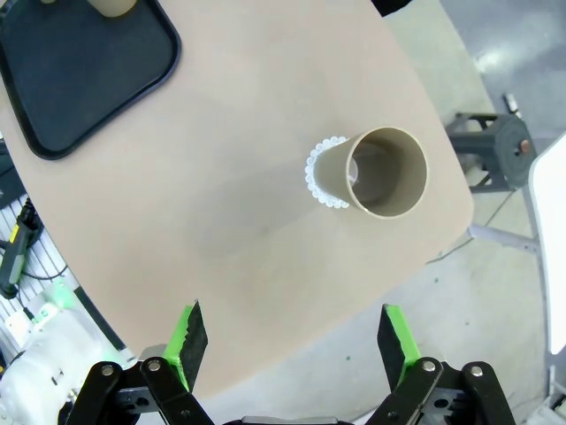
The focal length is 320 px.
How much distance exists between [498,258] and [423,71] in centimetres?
114.4

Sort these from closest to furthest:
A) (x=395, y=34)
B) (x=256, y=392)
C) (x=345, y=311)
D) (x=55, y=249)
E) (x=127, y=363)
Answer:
(x=345, y=311) → (x=55, y=249) → (x=127, y=363) → (x=395, y=34) → (x=256, y=392)

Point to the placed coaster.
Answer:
(316, 173)

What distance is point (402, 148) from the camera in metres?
0.31

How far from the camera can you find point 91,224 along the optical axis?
1.279ft

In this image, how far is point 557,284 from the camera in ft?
1.93

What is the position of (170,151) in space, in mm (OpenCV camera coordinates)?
(-151, -93, 395)

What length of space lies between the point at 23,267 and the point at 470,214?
2.888 feet

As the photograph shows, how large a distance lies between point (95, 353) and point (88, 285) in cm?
23.3

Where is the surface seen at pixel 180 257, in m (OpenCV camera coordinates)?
(-0.142, 0.047, 0.419)

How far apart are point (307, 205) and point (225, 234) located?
117mm

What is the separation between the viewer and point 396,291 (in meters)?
1.49

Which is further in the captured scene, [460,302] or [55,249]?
[460,302]

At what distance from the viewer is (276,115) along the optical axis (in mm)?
410

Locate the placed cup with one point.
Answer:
(376,173)

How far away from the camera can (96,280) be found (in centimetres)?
40.2

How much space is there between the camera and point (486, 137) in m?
1.08

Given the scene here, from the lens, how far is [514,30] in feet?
4.50

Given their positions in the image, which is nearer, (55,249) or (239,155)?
(239,155)
